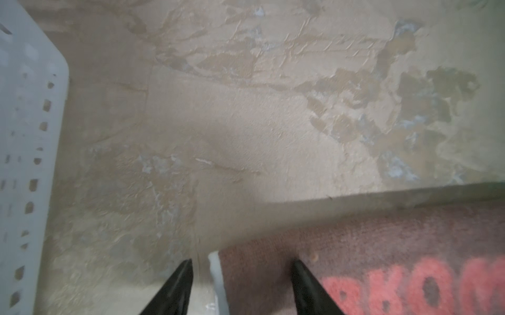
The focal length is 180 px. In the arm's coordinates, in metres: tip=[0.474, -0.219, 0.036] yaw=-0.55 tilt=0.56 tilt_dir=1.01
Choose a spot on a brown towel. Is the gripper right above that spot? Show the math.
Brown towel: at (416, 261)
Spot straight below the gripper: (241, 254)
Offset right in the picture ≈ 0.097 m
Offset up in the picture ≈ -0.006 m
Picture right, in the arm's axes = (cos(yaw), sin(yaw)) = (cos(-0.55), sin(-0.55)) = (0.853, -0.523)
Picture up, in the arm's axes = (-sin(yaw), cos(yaw)) = (0.523, 0.853)
Move = offset right × picture right + offset up × picture up = 0.097 × (0.853, -0.523) + (-0.006) × (0.523, 0.853) = (0.080, -0.056) m
New position = tip + move = (0.474, -0.219) + (0.080, -0.056) = (0.554, -0.275) m
Distance to move = √(0.080² + (-0.056)²) = 0.098 m
Lined up (within 0.02 m)? 0.098 ≥ 0.02, so no
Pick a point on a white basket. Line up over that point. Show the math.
White basket: at (34, 68)
Spot straight below the gripper: (241, 254)
Offset right in the picture ≈ -0.107 m
Offset up in the picture ≈ 0.092 m
Picture right, in the arm's axes = (cos(yaw), sin(yaw)) = (cos(-0.55), sin(-0.55)) = (0.853, -0.523)
Picture up, in the arm's axes = (-sin(yaw), cos(yaw)) = (0.523, 0.853)
Move = offset right × picture right + offset up × picture up = -0.107 × (0.853, -0.523) + 0.092 × (0.523, 0.853) = (-0.043, 0.134) m
New position = tip + move = (0.474, -0.219) + (-0.043, 0.134) = (0.431, -0.085) m
Distance to move = √((-0.043)² + 0.134²) = 0.141 m
Lined up before moving (within 0.02 m)? 0.141 ≥ 0.02, so no
